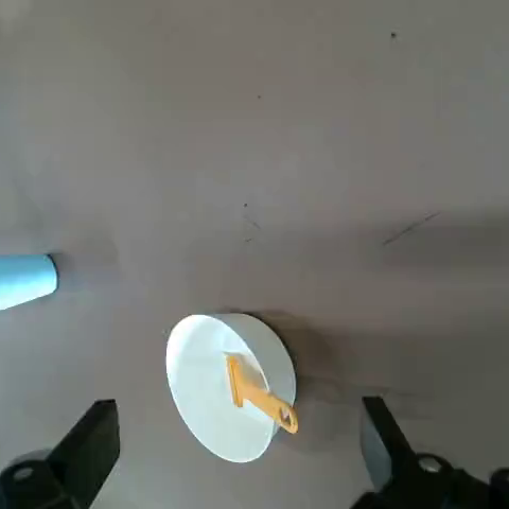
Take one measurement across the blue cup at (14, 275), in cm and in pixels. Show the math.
Real size ≈ 6.3 cm
Opposite edges: (9, 256), (21, 302)
Size in pixels = sqrt((21 - 9)^2 + (302 - 256)^2) = 48 px
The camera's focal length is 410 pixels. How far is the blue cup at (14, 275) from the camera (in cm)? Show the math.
Depth = focal length * real size / size in pixels = 410 * 6.3 / 48 = 53.8 cm
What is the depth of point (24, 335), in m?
0.700
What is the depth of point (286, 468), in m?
0.349
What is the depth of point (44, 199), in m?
0.561
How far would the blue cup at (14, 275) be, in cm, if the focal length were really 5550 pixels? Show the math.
Depth = focal length * real size / size in pixels = 5550 * 6.3 / 48 = 728.4 cm
